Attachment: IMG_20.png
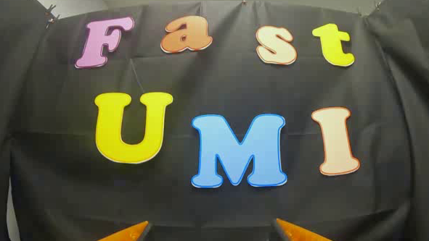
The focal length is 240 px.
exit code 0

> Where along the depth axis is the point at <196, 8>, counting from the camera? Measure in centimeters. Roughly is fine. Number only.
114
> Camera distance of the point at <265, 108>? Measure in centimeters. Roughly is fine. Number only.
93
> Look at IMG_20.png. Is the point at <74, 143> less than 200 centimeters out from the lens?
yes
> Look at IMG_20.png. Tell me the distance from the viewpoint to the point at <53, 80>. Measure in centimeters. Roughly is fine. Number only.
98
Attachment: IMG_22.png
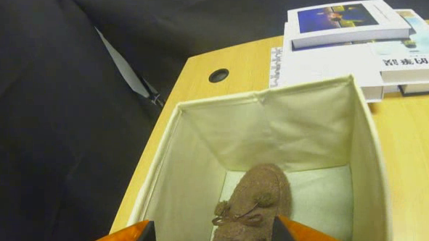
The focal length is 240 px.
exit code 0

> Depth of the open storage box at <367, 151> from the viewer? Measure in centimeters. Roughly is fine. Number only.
16
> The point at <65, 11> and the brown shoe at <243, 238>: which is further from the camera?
point at <65, 11>
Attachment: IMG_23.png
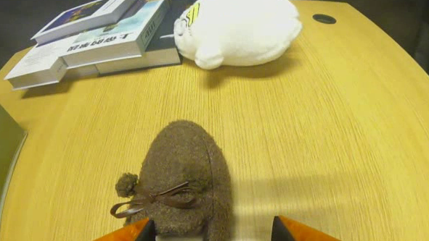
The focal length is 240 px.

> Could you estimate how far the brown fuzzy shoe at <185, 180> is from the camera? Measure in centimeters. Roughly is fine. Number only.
19
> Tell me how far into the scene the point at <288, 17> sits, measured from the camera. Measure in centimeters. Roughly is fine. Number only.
29
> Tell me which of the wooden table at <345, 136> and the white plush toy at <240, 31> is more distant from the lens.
white plush toy
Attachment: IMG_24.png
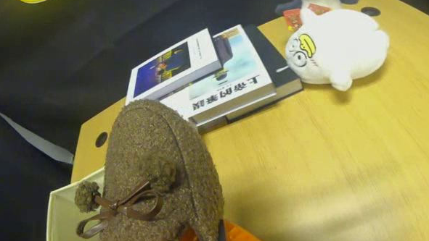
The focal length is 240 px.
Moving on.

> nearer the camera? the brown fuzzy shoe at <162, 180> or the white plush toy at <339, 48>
brown fuzzy shoe
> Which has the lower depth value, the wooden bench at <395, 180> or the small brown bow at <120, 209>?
small brown bow
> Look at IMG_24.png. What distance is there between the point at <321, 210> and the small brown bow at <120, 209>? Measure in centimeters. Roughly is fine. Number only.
28
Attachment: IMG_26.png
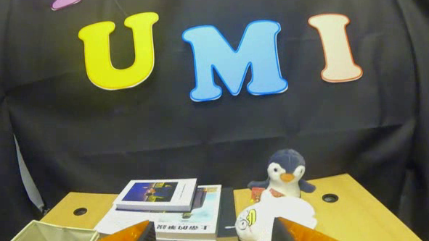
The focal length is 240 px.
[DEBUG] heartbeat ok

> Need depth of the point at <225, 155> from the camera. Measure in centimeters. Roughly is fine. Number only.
89
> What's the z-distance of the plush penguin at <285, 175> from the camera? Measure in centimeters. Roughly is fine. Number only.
58
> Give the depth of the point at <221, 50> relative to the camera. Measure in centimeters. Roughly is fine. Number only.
82
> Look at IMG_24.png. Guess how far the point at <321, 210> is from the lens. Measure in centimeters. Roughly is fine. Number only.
29
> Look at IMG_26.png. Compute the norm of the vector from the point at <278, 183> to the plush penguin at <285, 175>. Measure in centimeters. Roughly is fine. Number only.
4
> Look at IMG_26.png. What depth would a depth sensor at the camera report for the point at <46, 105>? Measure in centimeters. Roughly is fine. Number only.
86
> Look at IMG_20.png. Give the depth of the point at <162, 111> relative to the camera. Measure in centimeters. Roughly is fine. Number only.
94
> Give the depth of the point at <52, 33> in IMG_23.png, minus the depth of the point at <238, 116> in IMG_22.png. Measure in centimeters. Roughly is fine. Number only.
15
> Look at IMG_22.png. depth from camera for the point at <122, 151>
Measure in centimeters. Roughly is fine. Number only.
82
